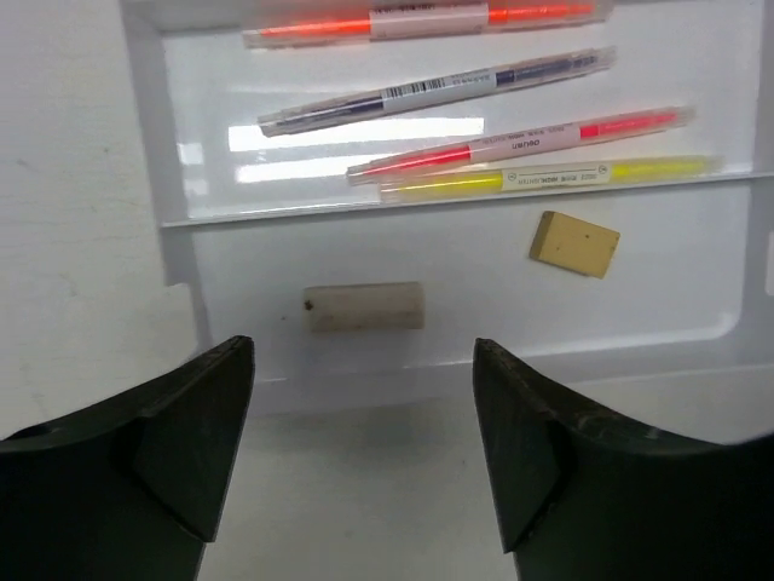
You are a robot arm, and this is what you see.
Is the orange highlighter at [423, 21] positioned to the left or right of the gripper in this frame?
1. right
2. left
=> 1
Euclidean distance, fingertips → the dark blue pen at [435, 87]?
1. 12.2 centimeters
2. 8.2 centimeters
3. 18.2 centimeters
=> 1
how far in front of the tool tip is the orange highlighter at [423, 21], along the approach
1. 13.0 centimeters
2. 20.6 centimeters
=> 1
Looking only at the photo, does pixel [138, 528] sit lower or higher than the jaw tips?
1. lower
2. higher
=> 1
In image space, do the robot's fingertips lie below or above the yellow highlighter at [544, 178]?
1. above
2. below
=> 2
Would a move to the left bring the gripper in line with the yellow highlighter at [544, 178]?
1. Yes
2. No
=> 2
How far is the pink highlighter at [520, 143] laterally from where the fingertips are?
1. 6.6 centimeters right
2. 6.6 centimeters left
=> 1
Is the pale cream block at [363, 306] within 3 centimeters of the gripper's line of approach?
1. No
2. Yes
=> 1
